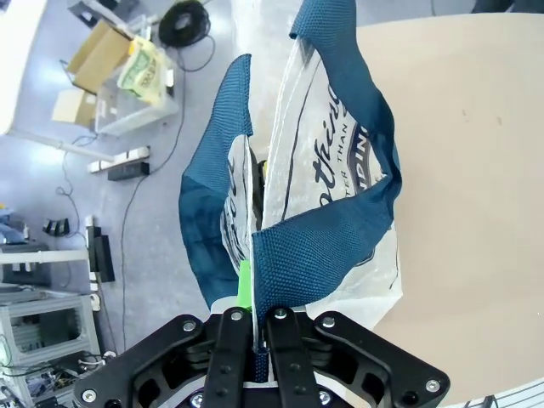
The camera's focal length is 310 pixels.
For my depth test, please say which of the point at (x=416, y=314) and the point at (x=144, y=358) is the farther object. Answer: The point at (x=416, y=314)
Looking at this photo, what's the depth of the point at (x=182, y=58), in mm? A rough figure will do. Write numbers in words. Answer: One thousand six hundred eighty millimetres
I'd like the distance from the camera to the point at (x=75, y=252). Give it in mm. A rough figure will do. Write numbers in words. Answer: One thousand eight hundred eighty-six millimetres
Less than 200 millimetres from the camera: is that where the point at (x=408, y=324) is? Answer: No
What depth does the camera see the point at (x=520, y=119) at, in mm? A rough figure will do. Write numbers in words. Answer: Three hundred thirty millimetres
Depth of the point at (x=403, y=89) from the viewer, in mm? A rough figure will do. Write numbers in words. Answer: Three hundred eighty-nine millimetres
